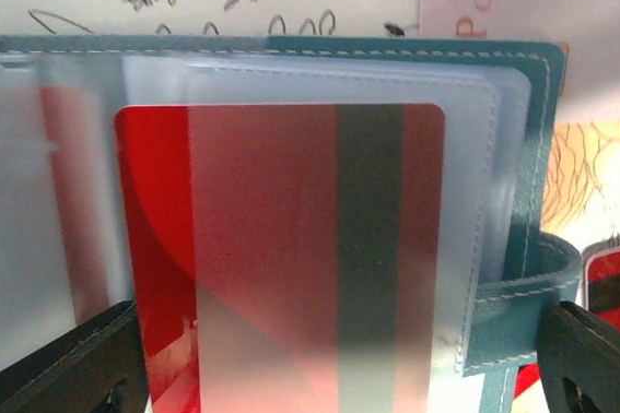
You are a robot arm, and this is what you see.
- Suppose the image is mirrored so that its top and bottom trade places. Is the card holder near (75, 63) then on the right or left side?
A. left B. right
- A.
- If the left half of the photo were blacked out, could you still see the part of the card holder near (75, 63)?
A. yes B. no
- B.
